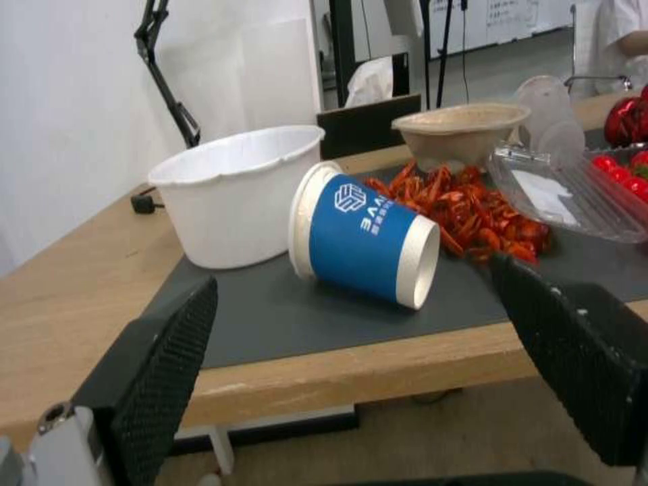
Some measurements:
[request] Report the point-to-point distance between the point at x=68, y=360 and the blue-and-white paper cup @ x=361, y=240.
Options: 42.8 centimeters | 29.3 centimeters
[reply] 29.3 centimeters
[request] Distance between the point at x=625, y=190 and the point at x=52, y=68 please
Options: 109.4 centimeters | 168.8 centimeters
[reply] 109.4 centimeters
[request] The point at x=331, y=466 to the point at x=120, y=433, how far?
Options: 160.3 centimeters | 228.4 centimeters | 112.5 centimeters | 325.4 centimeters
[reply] 112.5 centimeters
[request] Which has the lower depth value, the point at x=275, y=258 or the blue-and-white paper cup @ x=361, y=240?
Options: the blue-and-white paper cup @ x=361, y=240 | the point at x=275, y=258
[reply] the blue-and-white paper cup @ x=361, y=240
